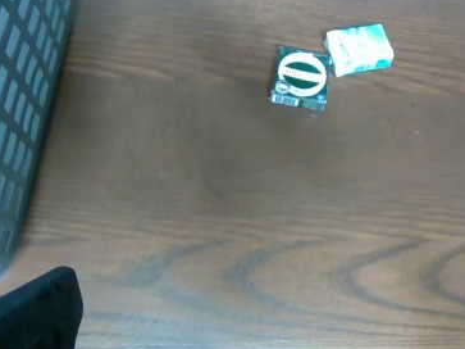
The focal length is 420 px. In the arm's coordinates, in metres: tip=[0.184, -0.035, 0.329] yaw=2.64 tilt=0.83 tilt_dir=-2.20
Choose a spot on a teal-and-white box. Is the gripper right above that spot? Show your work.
Teal-and-white box: pixel (359, 48)
Going straight down, the gripper lands at: (226, 301)
Offset right in the image ≈ 0.140 m
Offset up in the image ≈ 0.282 m
Image right, in the arm's axes = (cos(yaw), sin(yaw)) = (cos(2.64), sin(2.64)) = (-0.877, 0.481)
Image up, in the arm's axes = (-sin(yaw), cos(yaw)) = (-0.481, -0.877)
Move = offset right × image right + offset up × image up = 0.140 × (-0.877, 0.481) + 0.282 × (-0.481, -0.877) = (-0.258, -0.180) m
Target = tip + move = (0.184, -0.035) + (-0.258, -0.180) = (-0.074, -0.215) m
Length of the move = √((-0.258)² + (-0.180)²) = 0.315 m
Lined up (within 0.02 m)? 0.315 ≥ 0.02, so no
